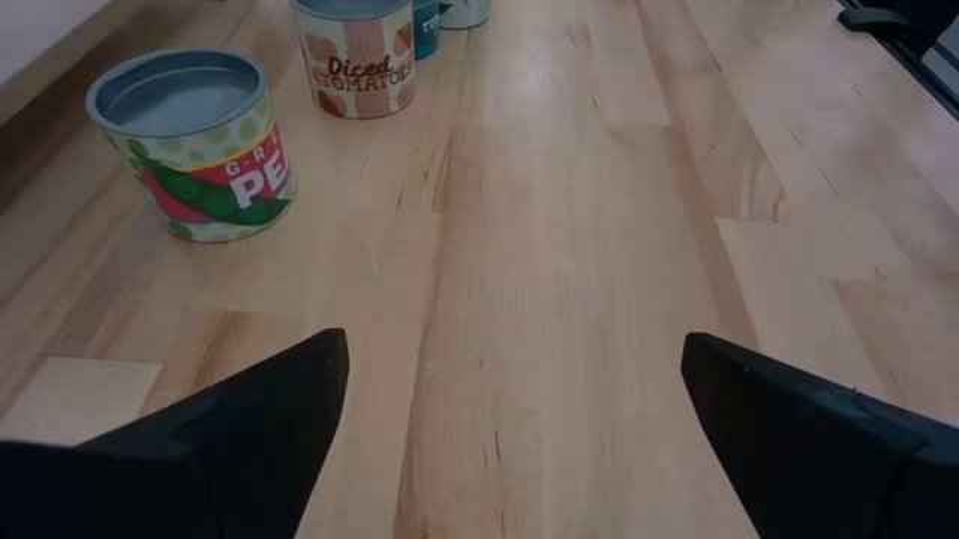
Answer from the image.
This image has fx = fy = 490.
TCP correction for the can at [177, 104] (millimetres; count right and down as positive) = (-137, -54)
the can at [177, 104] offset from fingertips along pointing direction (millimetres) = 114
